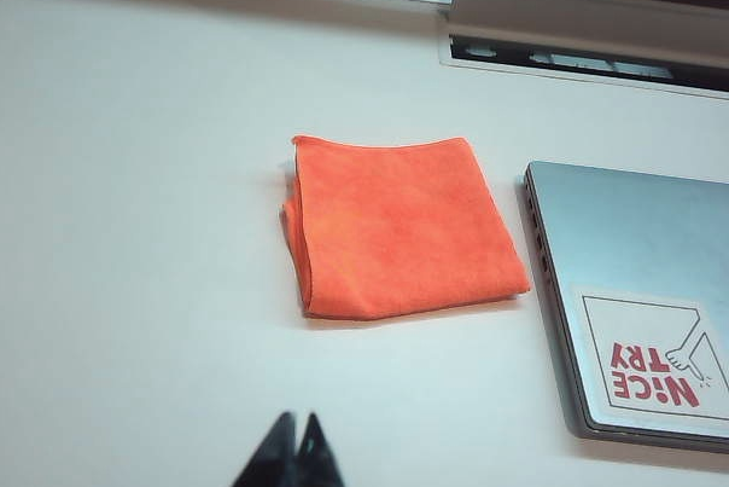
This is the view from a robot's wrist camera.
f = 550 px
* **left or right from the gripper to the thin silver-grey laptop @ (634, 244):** right
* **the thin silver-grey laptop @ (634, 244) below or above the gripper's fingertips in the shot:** above
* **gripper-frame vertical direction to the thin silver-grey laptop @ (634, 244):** down
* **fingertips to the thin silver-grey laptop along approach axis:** 27.9 cm
